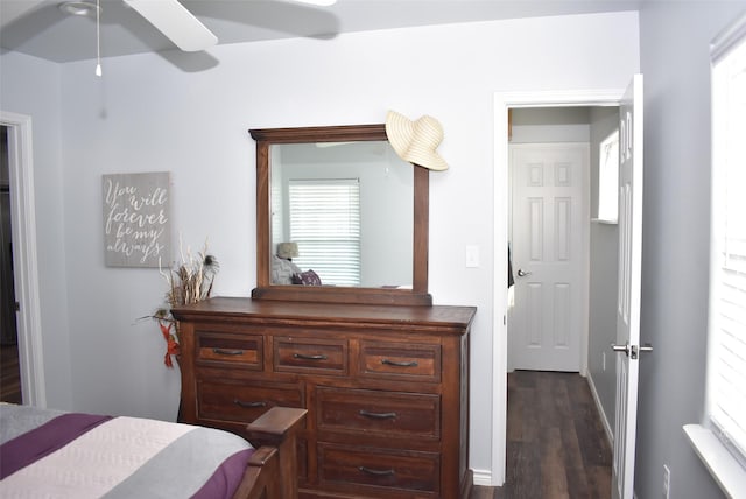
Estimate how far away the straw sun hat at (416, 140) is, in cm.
276.6
